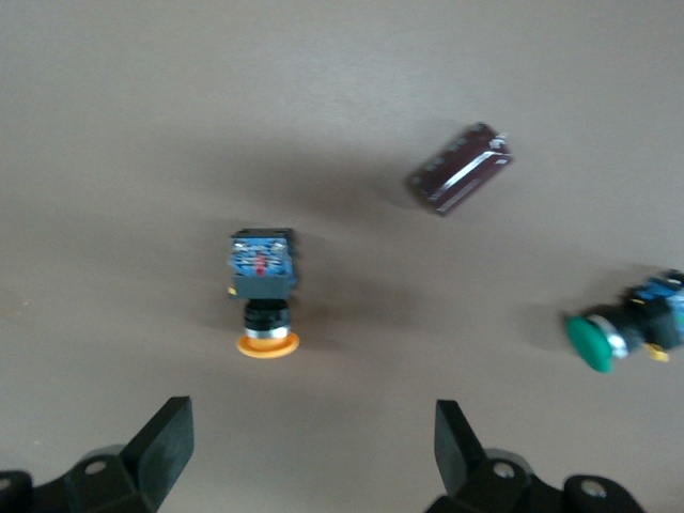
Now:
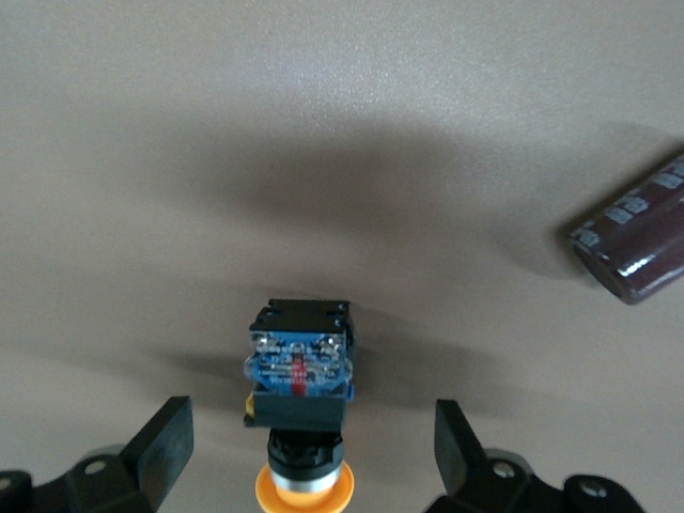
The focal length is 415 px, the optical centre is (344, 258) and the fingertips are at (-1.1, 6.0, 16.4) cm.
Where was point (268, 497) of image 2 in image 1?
[244, 346]
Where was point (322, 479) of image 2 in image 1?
[276, 329]
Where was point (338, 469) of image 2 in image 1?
[287, 328]
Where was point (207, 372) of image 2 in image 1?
[202, 278]
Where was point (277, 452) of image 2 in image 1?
[248, 315]
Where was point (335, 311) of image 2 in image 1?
[281, 231]
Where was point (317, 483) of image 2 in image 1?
[274, 332]
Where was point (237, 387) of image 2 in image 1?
[225, 287]
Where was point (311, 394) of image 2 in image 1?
[267, 275]
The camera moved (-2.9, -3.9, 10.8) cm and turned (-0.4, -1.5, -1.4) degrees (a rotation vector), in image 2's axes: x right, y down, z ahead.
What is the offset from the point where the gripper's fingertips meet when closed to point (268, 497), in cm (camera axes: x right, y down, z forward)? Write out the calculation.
Match in image 1: (244, 346)
Lens distortion: small
Corrected for the turn = (244, 346) rotated by (0.4, 1.5, 1.4) degrees = (253, 340)
Parallax in y = 340 - 497 = -157 px
Pixels from centre = 340 - 258 = 82 px
Depth = (focal length * move down - pixels from centre * move ahead) / parallax = (415 * (-3.9) - 82 * 10.8) / (-157) = (-1618.5 - 885.6) / (-157) = -2504.1 / (-157) = 15.9 cm
Right of the camera = (x - centre x) * depth / focal length = (268 - 344) * 15.9 / 415 = -2.9 cm
Down from the camera = (y - centre y) * depth / focal length = (497 - 258) * 15.9 / 415 = 9.2 cm
From the fingertips = (right, down, depth) - fingertips = (-2.9, 9.2, 15.9) - (-1.1, 6.0, 16.4) = (-1.8, 3.2, -0.5) cm
Between the fingers? no
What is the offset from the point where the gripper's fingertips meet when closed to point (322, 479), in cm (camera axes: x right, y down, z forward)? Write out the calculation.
Match in image 1: (276, 329)
Lens distortion: small
Corrected for the turn = (276, 329) rotated by (0.4, 1.5, 1.4) degrees = (286, 324)
Parallax in y = 324 - 479 = -155 px
Pixels from centre = 324 - 258 = 66 px
Depth = (focal length * move down - pixels from centre * move ahead) / parallax = (415 * (-3.9) - 66 * 10.8) / (-155) = (-1618.5 - 712.8) / (-155) = -2331.3 / (-155) = 15.0 cm
Right of the camera = (x - centre x) * depth / focal length = (322 - 344) * 15.0 / 415 = -0.8 cm
Down from the camera = (y - centre y) * depth / focal length = (479 - 258) * 15.0 / 415 = 8.0 cm
From the fingertips = (right, down, depth) - fingertips = (-0.8, 8.0, 15.0) - (-1.1, 6.0, 16.4) = (0.3, 2.0, -1.4) cm
Between the fingers? no
